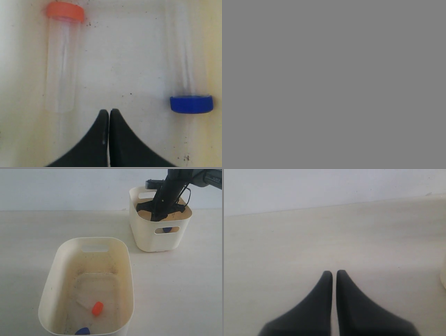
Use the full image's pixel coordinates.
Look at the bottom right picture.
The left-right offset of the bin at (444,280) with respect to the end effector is 19.8 centimetres right.
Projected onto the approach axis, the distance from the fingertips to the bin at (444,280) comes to 17.0 centimetres.
